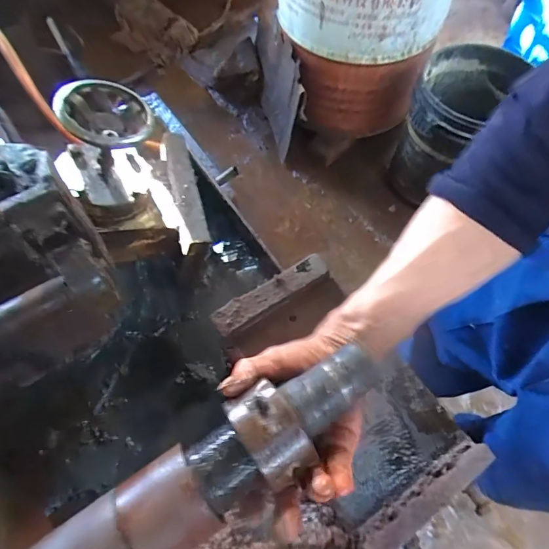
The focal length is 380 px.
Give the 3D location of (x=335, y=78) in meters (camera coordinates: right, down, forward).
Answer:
(0.197, -0.629, 1.230)

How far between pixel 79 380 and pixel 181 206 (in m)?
0.352

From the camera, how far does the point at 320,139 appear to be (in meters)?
1.465

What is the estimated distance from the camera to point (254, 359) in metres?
0.309

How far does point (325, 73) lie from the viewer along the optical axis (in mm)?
1206

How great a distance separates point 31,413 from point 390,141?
152.3 cm

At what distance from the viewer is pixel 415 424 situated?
0.432m

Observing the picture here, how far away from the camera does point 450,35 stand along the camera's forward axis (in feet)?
6.214

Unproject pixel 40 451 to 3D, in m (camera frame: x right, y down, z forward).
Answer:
(-0.371, 0.280, 0.606)

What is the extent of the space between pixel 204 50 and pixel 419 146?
1.164m

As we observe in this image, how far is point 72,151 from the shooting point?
57.8 cm

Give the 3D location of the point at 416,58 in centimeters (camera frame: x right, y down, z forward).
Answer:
(48.7, -73.7, 130.6)

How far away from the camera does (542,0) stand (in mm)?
1154

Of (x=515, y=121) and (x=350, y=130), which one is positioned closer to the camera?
(x=515, y=121)

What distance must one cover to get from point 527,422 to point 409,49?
118.2 centimetres

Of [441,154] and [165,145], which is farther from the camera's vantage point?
[441,154]

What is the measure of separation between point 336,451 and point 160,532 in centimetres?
14.0

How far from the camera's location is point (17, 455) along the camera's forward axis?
595 millimetres

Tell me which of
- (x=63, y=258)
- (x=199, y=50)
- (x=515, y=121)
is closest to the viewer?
(x=515, y=121)

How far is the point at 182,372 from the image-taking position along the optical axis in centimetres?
65.5

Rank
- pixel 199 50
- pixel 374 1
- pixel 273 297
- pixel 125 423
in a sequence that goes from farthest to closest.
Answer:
pixel 199 50 → pixel 374 1 → pixel 125 423 → pixel 273 297

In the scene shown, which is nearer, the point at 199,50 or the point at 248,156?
the point at 248,156

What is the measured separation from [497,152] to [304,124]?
115.8 cm
